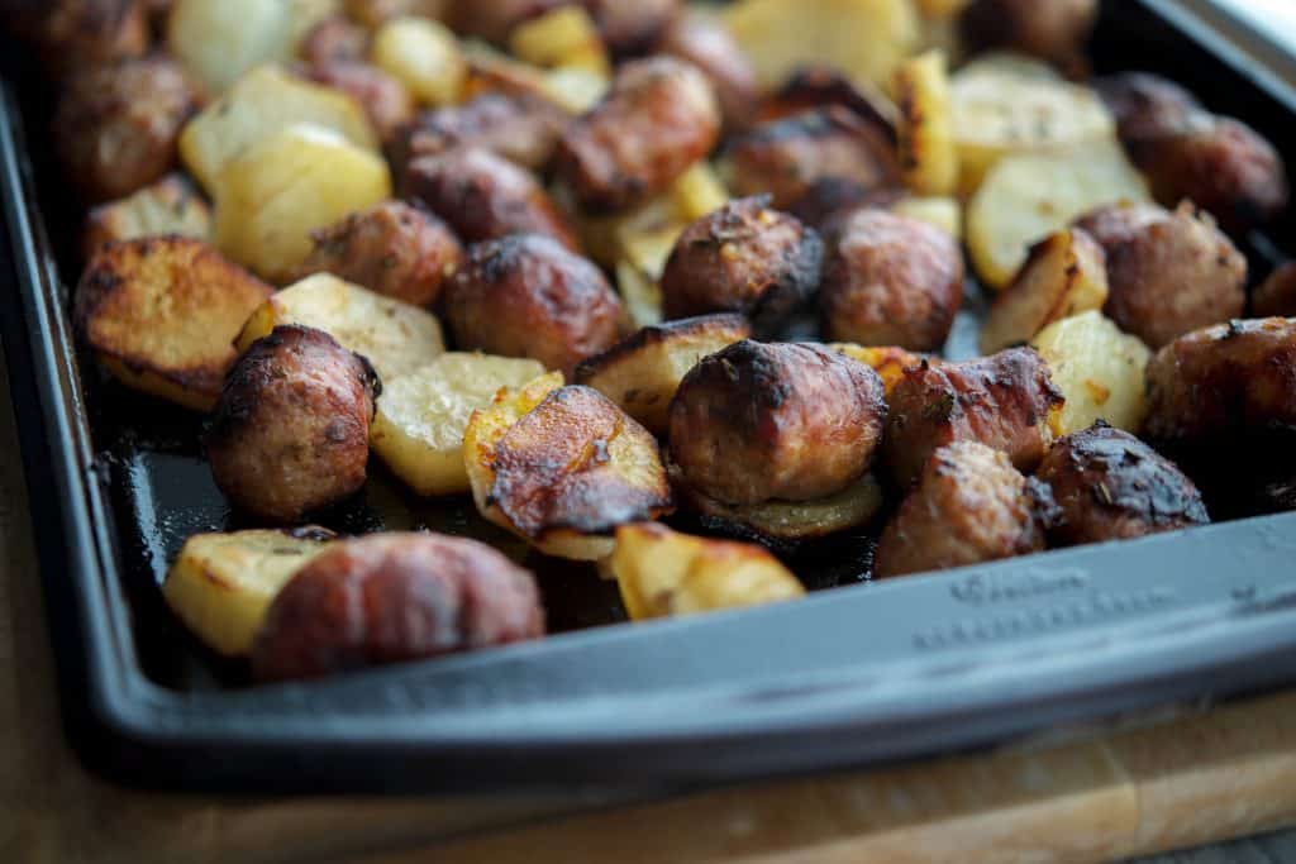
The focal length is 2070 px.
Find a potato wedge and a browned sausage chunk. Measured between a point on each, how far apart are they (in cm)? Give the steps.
Potato wedge: at (562, 467), depth ≈ 38.3 cm
Browned sausage chunk: at (394, 606), depth ≈ 32.8 cm
Gap across the image ≈ 3.2 cm
Depth gap = 38.3 - 32.8 = 5.5 cm
Distance = √(gap across the image² + depth gap²) = √(3.2² + 5.5²) = 6.4 cm
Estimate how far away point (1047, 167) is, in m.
0.509
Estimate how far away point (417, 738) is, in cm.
30.8
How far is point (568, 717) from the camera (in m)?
0.314
